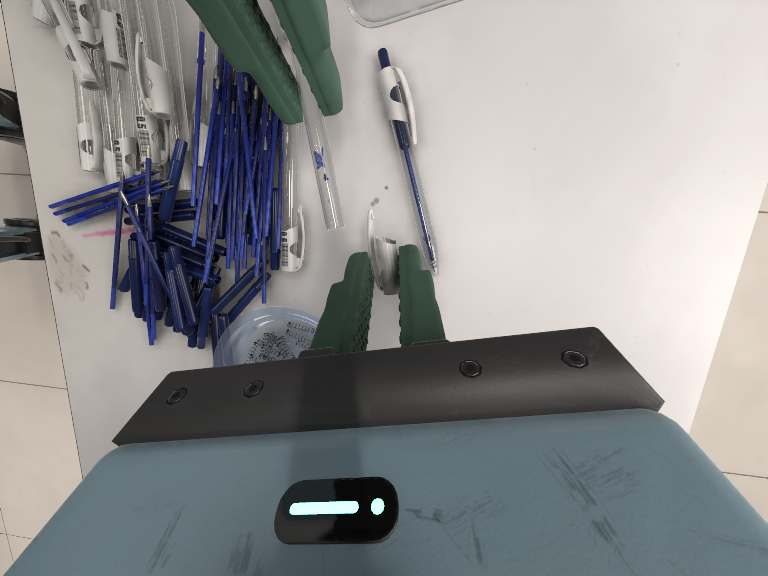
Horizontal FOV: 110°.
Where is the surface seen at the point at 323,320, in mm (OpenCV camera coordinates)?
(-23, 12, 102)

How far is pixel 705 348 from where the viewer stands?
0.593ft

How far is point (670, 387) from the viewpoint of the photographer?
188 mm

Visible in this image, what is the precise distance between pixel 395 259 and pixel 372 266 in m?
0.015

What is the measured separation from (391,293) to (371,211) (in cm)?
4.6

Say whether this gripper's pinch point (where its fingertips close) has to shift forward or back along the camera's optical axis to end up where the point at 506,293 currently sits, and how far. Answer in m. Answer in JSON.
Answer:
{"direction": "forward", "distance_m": 0.035}

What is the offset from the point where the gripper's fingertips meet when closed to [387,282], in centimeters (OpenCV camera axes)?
(0.1, 1.0, -0.5)

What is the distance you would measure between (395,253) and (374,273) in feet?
0.056

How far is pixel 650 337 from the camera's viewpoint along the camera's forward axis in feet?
0.600

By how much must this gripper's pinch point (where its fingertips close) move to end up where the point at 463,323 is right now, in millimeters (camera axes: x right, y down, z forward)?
(56, 39, 42)

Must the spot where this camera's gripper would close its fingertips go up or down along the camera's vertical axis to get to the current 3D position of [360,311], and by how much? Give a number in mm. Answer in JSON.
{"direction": "down", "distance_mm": 23}

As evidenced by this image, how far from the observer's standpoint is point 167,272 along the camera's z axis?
7.37 inches

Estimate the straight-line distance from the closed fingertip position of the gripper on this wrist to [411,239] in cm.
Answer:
4.4

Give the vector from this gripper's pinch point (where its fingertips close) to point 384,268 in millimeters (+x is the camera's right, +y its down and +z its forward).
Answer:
(-1, 3, -7)

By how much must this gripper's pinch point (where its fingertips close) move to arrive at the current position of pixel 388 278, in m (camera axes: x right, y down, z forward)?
(0.001, 0.008, -0.006)

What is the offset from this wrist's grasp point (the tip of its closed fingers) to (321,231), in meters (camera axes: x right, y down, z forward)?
(-0.045, -0.027, 0.040)

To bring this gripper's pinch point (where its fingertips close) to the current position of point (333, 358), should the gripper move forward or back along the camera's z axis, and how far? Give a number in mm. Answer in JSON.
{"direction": "back", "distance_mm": 84}

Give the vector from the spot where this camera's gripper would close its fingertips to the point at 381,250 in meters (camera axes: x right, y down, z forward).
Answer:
(-0.002, -0.007, -0.008)

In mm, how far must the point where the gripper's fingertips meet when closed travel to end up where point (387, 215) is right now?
49

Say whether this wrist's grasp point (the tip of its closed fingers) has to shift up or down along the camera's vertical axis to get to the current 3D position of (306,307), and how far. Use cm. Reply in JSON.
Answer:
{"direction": "down", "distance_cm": 2.8}
